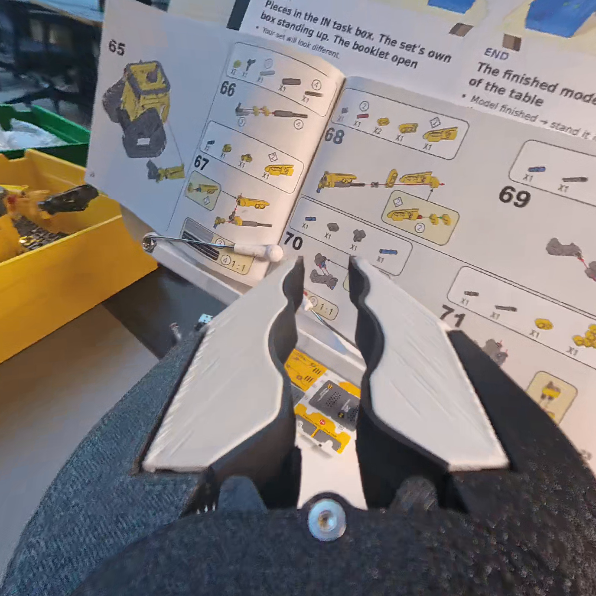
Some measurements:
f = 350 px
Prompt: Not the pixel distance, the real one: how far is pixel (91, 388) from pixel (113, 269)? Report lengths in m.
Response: 0.141 metres.

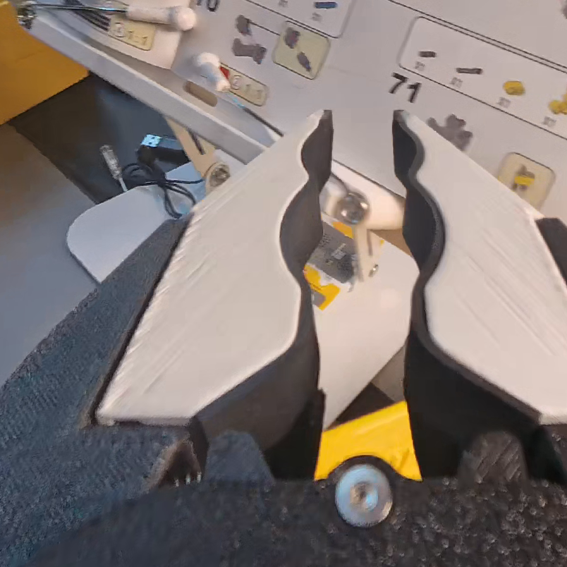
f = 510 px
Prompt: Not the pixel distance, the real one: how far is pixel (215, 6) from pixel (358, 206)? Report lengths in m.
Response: 0.104 metres.

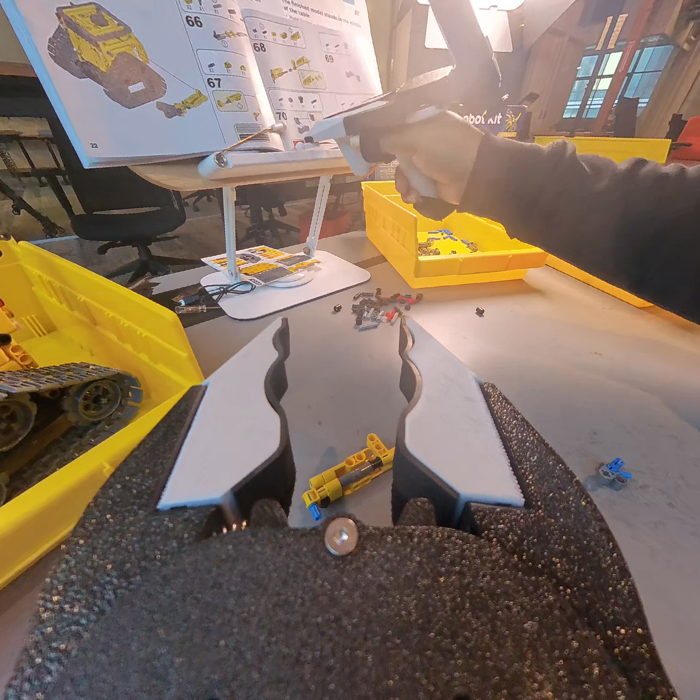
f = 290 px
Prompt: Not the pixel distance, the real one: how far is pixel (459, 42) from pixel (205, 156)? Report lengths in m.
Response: 0.236 metres.

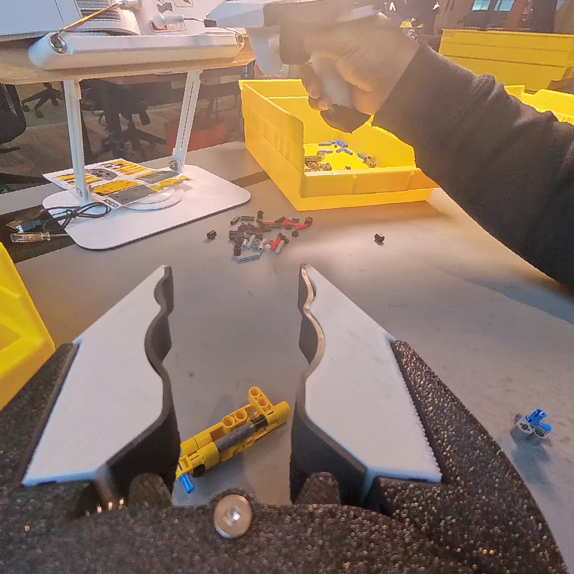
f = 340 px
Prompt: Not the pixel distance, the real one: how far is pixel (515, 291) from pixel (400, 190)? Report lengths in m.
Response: 0.176 metres.

